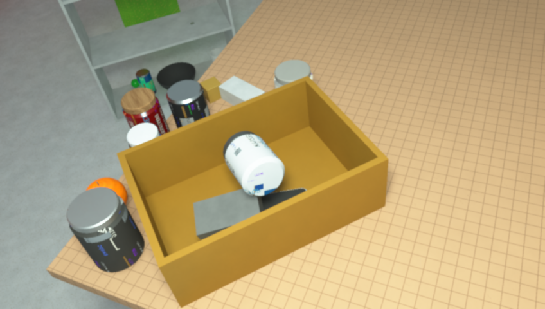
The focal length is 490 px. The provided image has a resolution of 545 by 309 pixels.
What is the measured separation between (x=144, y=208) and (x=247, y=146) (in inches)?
7.41

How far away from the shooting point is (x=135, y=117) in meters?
0.904

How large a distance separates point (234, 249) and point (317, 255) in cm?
14.8

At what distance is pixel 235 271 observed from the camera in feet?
2.498

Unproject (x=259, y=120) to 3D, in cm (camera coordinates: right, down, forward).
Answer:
(-2.5, -6.6, 92.9)

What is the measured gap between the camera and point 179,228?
0.860 metres

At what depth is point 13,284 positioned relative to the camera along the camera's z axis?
1.674 m

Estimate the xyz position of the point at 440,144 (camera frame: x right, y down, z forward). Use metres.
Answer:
(0.321, -0.019, 0.927)

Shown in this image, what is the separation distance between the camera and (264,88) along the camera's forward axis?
1113mm

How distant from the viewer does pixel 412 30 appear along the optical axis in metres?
1.201

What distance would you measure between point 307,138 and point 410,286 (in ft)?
1.198

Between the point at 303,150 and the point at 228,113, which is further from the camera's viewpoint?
the point at 303,150

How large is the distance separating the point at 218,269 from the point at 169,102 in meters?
0.369

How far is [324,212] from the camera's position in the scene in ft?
2.525

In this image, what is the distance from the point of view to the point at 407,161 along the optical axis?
0.907m

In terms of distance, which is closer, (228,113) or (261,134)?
(228,113)

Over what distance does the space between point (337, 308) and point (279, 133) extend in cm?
38.0

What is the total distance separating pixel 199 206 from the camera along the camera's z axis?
826 millimetres

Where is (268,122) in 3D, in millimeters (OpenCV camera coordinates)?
(-7, -62, 944)

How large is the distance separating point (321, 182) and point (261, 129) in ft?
0.523
